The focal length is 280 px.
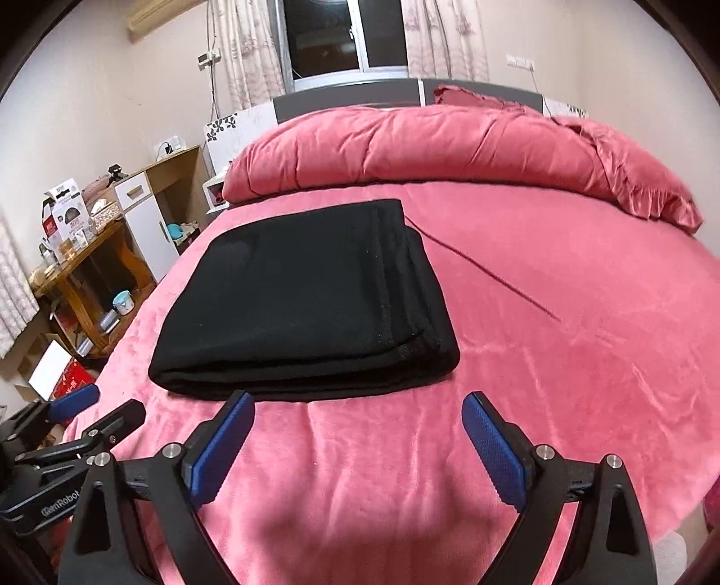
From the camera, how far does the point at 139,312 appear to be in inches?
15.56

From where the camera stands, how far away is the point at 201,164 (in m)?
1.62

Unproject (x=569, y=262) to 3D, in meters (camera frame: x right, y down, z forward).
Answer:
(0.308, -0.074, 0.314)

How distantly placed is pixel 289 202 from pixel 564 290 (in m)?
0.59

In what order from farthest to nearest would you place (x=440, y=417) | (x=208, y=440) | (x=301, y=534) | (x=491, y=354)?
(x=491, y=354)
(x=440, y=417)
(x=301, y=534)
(x=208, y=440)

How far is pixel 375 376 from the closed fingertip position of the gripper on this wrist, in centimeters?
8.9

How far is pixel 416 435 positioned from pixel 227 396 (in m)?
0.17

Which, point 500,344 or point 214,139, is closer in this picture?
point 500,344

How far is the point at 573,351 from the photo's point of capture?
212 mm

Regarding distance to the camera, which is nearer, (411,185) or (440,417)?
(440,417)

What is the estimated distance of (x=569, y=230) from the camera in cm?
38.5

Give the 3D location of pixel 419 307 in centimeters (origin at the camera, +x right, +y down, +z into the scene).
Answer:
(4.5, -0.4, 20.4)

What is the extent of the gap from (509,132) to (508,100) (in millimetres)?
1354

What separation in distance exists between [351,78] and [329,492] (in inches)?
82.46

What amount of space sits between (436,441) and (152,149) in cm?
252.3

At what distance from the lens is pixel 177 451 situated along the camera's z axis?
6.5 cm

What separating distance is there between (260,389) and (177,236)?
1.78 m

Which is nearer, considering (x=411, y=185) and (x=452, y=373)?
(x=452, y=373)

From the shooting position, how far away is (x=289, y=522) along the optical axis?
151 millimetres

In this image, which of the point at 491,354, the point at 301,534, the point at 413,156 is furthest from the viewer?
the point at 413,156

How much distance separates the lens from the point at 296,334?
0.665ft

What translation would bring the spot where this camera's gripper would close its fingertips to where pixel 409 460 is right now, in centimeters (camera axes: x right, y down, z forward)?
(3.6, 7.2, 5.0)

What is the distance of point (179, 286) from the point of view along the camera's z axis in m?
0.41

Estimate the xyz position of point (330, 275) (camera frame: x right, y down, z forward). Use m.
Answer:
(-0.024, -0.033, 0.242)

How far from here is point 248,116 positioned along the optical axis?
1.36 metres

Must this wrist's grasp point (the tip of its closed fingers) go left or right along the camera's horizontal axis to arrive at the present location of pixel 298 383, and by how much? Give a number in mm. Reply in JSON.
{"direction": "left", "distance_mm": 51}

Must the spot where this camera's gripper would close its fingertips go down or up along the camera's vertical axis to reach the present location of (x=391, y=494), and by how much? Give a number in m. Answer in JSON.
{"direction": "down", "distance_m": 0.090}
